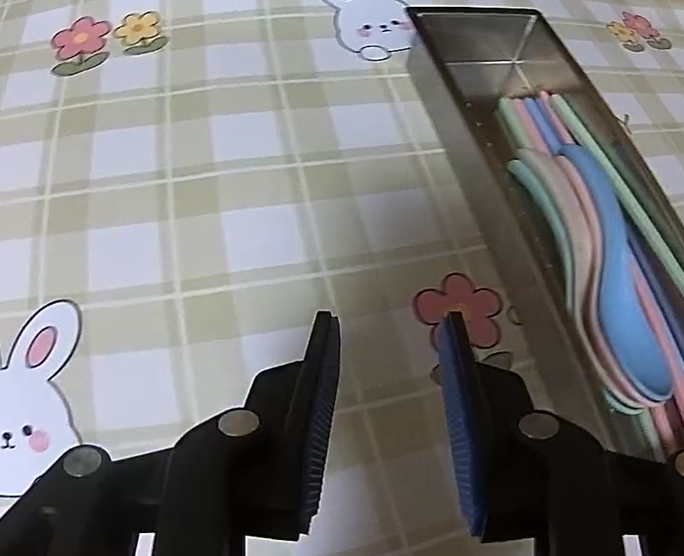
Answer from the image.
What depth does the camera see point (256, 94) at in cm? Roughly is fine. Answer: 27 cm
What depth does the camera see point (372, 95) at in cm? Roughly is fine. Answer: 29 cm
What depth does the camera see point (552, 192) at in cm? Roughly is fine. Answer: 24 cm
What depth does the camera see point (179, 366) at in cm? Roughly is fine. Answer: 20 cm
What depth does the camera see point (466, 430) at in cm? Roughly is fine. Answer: 8 cm
